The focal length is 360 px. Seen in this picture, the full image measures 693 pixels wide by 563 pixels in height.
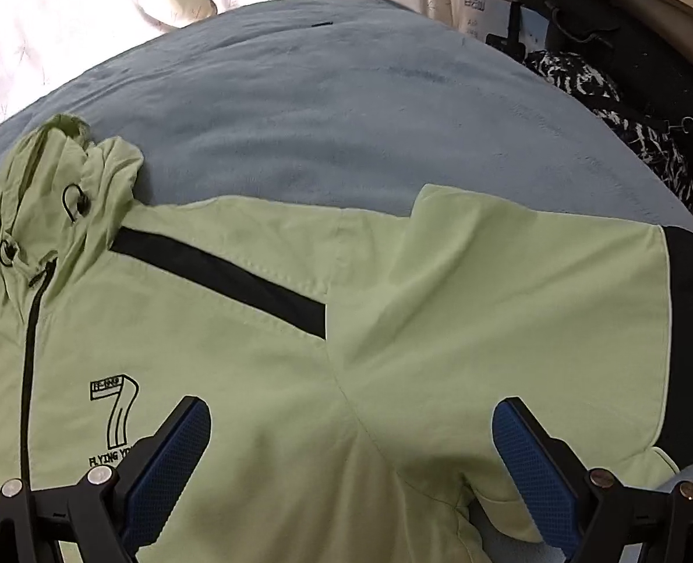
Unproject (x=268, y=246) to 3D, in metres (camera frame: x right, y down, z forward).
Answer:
(-0.053, -0.024, 0.240)

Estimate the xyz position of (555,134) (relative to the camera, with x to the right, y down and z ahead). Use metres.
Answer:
(0.222, -0.160, 0.314)

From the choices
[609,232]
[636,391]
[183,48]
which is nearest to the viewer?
[636,391]

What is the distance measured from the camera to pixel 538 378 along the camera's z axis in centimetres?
16.6

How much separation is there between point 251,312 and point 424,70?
15.32 inches

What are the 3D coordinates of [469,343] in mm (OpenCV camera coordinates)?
(66, 33, 182)

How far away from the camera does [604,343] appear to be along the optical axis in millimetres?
179

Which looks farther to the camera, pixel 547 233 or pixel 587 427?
pixel 547 233

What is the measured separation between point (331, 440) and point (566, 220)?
0.733 feet

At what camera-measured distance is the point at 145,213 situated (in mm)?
270

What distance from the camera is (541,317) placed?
0.622ft

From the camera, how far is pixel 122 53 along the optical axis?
72.3 cm

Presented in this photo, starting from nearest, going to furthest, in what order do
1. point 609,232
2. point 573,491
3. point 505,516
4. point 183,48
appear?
point 573,491 < point 505,516 < point 609,232 < point 183,48

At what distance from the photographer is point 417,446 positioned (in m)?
0.151

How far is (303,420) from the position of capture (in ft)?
0.548

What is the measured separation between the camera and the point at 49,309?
0.226m

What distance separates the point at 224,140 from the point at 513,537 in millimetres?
402

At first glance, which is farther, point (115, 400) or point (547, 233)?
point (547, 233)

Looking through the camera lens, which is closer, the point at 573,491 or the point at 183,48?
the point at 573,491

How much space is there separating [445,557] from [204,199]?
0.992 ft

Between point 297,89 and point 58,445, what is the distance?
434 mm

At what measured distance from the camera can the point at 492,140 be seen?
12.09 inches

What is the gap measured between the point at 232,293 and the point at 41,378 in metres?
0.173
